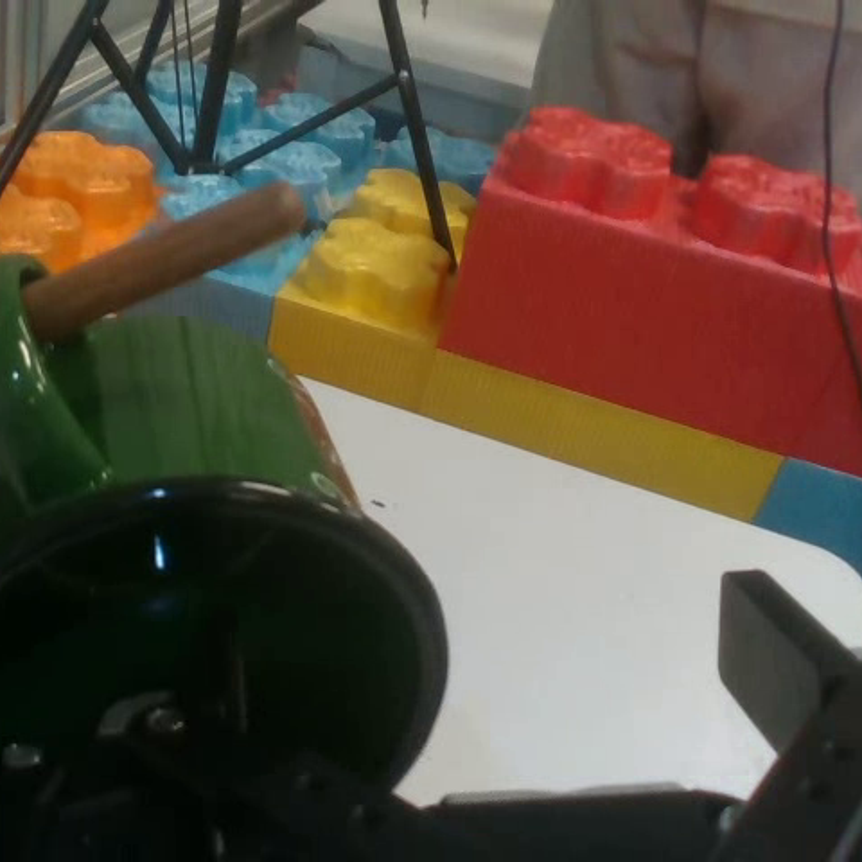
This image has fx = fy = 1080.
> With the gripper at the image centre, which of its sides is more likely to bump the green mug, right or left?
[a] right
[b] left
[b] left
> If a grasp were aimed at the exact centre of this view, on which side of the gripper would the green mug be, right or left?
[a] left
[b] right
[a] left
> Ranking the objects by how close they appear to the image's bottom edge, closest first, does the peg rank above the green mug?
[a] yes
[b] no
[b] no
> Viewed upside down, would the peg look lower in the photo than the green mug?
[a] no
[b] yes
[b] yes
